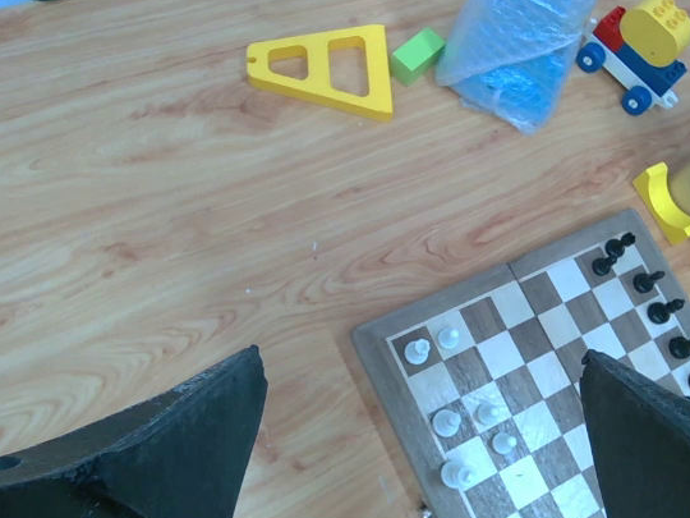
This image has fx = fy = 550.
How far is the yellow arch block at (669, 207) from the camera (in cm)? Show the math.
Physical span ≈ 7.6 cm
Opposite edges: (645, 170), (689, 237)
Span in the image = sqrt((689 - 645)^2 + (237 - 170)^2) = 80 px
Depth = focal length * physical span / span in the image = 550 * 7.6 / 80 = 52.2 cm
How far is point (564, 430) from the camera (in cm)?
42.9
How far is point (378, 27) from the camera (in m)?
0.513
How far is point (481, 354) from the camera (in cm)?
43.2
